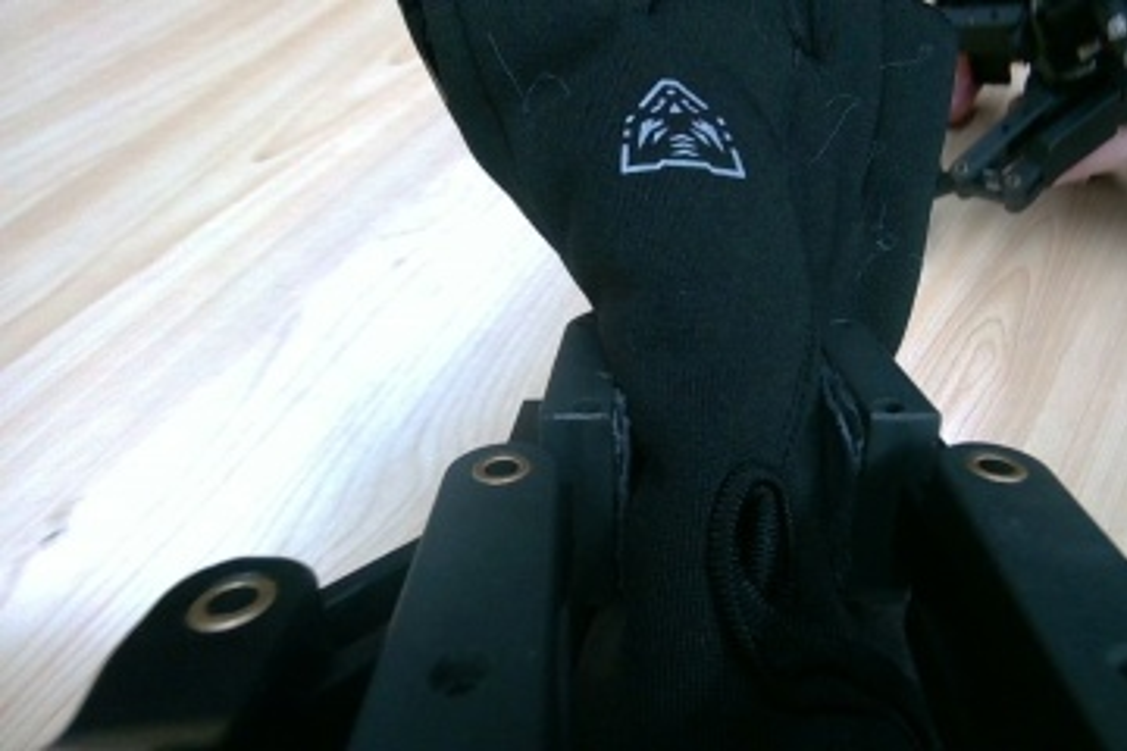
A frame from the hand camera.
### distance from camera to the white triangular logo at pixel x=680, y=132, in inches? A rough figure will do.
4 in.

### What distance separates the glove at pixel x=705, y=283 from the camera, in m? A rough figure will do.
0.09 m.

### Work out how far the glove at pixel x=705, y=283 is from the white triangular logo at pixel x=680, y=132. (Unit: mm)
23 mm.

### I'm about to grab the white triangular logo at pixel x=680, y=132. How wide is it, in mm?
15 mm.

